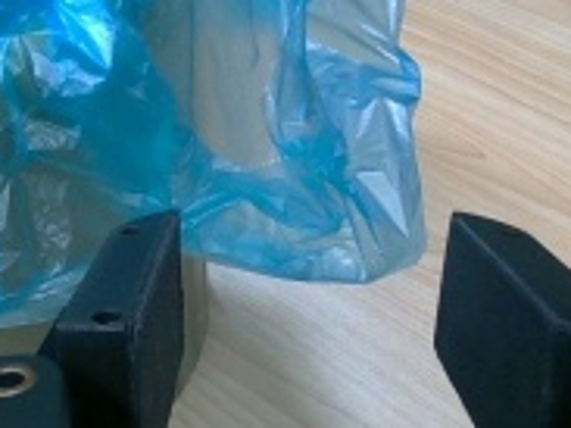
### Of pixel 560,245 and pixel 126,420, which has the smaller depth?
Looks like pixel 126,420.

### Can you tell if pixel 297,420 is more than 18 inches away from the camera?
No

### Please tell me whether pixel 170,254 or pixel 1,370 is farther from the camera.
Pixel 170,254, it's more distant.

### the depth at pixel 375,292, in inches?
Pixel 375,292 sits about 12.1 inches away.

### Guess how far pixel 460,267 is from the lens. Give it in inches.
Close to 3.9 inches.

